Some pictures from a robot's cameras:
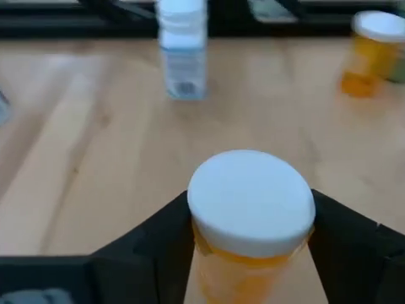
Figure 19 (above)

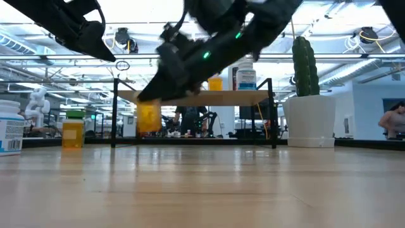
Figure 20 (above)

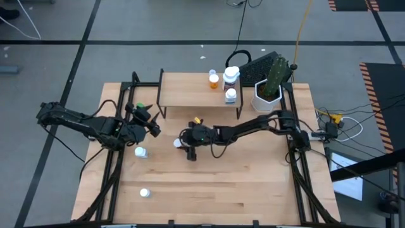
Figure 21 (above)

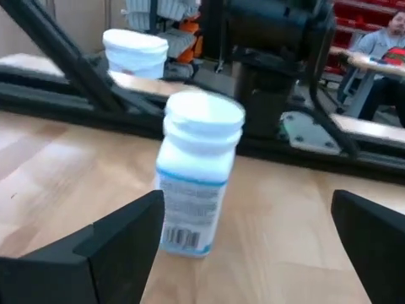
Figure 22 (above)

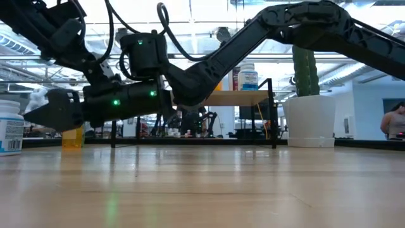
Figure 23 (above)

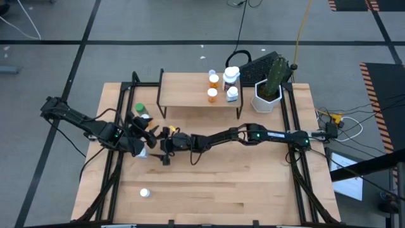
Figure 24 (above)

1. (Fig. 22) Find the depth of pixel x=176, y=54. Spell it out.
two hundred twenty-three centimetres
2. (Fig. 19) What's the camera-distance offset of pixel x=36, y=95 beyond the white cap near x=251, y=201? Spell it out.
twenty centimetres
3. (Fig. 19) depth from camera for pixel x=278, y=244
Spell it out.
eight centimetres
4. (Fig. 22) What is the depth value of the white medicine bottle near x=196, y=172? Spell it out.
thirteen centimetres
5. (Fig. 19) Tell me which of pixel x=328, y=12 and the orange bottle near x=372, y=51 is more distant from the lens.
pixel x=328, y=12
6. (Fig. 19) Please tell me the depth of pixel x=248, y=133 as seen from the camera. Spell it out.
twenty-four centimetres
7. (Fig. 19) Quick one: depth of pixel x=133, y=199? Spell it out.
twenty centimetres
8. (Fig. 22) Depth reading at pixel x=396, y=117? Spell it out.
two hundred sixty centimetres
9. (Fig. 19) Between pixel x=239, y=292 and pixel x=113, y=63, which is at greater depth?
pixel x=113, y=63
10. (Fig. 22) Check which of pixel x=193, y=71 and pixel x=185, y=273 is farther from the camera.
pixel x=193, y=71
